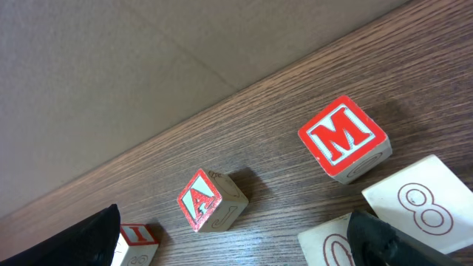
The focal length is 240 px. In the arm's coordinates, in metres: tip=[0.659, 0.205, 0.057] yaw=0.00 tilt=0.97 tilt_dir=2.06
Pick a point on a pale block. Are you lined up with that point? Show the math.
Pale block: pixel (421, 199)
Spot straight below the gripper: (294, 223)
Gap right in the picture ≈ 0.063 m
Gap up in the picture ≈ 0.007 m
Picture right, in the arm's axes = (cos(yaw), sin(yaw)) = (cos(0.00), sin(0.00)) = (1.000, 0.000)
Picture up, in the arm's axes = (-sin(yaw), cos(yaw)) = (0.000, 1.000)
Move = gap right * picture right + gap up * picture up = 0.063 * (1.000, 0.000) + 0.007 * (0.000, 1.000) = (0.063, 0.007) m
Target = tip + move = (0.659, 0.205) + (0.063, 0.007) = (0.722, 0.212) m
Distance to move = sqrt(0.063^2 + 0.007^2) = 0.063 m
Lined up (within 0.02 m)? 0.063 >= 0.02, so no
